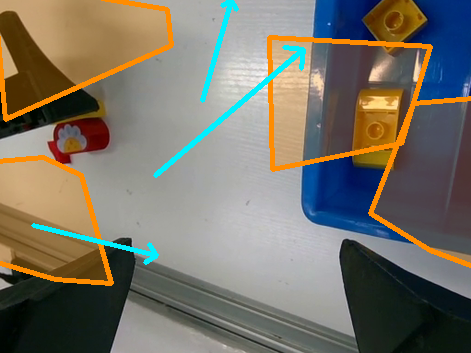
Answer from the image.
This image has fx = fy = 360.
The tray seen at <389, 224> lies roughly 5.0 inches from the fingertips.
